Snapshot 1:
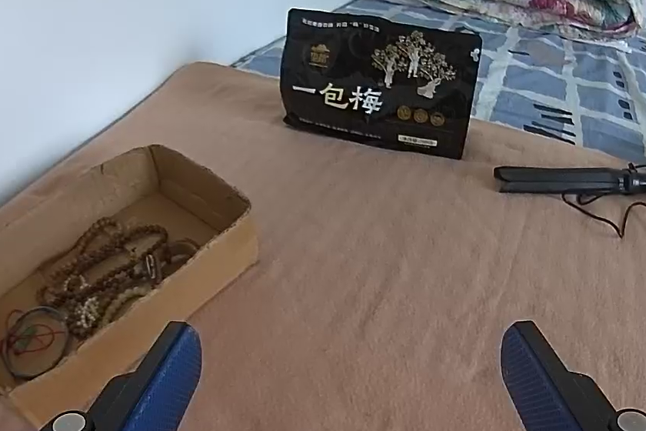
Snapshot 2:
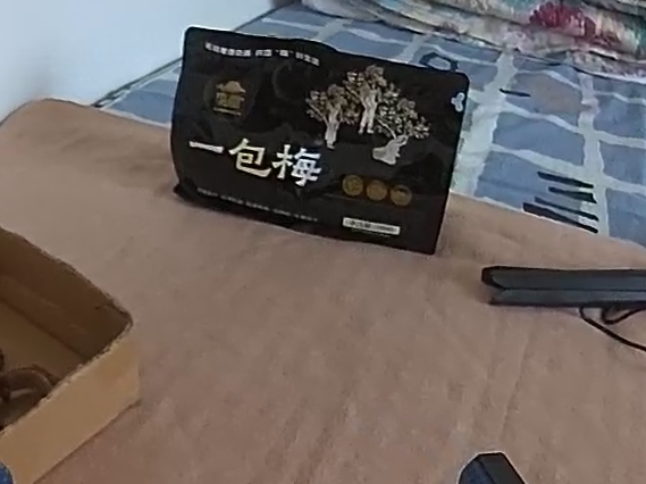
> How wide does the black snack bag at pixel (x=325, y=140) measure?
My estimate is 150 millimeters.
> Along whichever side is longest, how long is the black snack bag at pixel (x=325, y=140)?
Around 236 millimeters, longest side.
